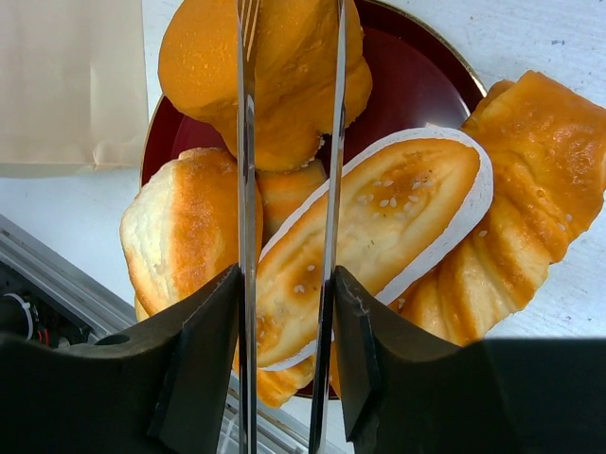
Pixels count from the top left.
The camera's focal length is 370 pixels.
With the cream-edged loaf at x=398, y=203 set to zero depth, the plate at x=406, y=95 sits at 8 centimetres.
The distance from the camera to pixel x=26, y=26 is 26 centimetres.
The depth of pixel x=348, y=223 is 19 centimetres.
Between pixel x=42, y=63 and pixel x=208, y=55, the lens is nearest to pixel x=208, y=55.
The distance between the camera and pixel x=481, y=163 comes out to 17 centimetres.
Pixel x=442, y=23 is at a depth of 24 centimetres.
A straight line from the plate at x=406, y=95 to the cream-edged loaf at x=398, y=203 would be 12 centimetres long.
